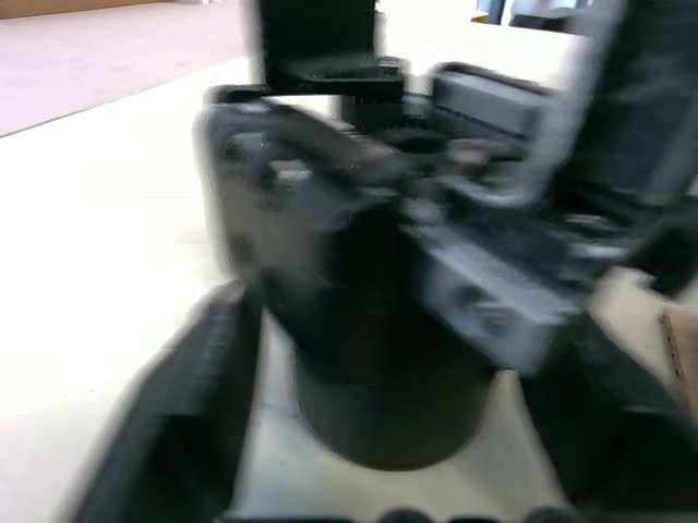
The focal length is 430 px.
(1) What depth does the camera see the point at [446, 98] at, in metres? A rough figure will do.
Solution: about 0.08 metres
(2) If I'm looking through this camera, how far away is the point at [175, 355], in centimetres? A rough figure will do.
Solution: about 7 centimetres
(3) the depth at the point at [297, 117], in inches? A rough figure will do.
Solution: about 3 inches
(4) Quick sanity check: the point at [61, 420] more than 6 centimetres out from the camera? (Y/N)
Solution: Y
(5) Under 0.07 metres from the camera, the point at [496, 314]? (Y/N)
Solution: Y
